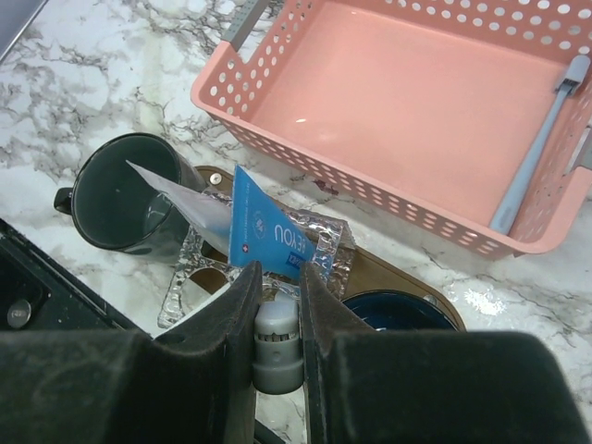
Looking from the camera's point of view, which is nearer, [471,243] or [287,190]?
[471,243]

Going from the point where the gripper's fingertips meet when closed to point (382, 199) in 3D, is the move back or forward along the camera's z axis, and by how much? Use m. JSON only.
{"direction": "forward", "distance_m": 0.139}

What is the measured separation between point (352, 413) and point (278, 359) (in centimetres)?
7.4

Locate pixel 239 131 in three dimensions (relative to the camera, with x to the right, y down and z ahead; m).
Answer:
(-0.054, -0.085, 0.330)

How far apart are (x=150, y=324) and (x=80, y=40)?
405 mm

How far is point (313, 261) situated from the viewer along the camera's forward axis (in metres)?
0.219

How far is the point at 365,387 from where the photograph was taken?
0.102 feet

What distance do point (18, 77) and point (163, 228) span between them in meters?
0.443

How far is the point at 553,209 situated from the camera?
22.1 cm

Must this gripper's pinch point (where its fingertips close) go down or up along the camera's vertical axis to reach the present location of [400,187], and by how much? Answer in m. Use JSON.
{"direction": "up", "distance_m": 0.053}

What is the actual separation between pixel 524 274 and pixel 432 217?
99 mm

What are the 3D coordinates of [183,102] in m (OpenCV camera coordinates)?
(-0.133, -0.141, 0.415)

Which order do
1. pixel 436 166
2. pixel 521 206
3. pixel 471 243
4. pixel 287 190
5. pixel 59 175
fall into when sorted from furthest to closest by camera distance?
pixel 59 175
pixel 287 190
pixel 436 166
pixel 521 206
pixel 471 243

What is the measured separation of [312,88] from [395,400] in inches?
14.97

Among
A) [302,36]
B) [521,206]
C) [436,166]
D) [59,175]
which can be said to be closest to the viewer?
[521,206]

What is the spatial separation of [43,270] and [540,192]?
48.9cm

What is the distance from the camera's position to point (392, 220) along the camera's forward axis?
32.2 cm

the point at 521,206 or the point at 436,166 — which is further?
the point at 436,166

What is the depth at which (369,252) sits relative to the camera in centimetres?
29.5

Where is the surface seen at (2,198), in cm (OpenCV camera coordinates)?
(-36.9, -3.3, 44.5)

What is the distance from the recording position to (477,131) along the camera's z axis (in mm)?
323

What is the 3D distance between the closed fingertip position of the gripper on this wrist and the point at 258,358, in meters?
0.053

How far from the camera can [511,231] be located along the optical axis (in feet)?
0.952

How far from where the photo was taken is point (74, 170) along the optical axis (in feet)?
1.405

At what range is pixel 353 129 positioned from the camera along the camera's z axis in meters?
0.353

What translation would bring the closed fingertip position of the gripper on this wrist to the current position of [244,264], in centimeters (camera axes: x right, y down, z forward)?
(-1.8, -0.2, 1.2)

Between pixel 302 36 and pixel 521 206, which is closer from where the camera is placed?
pixel 521 206
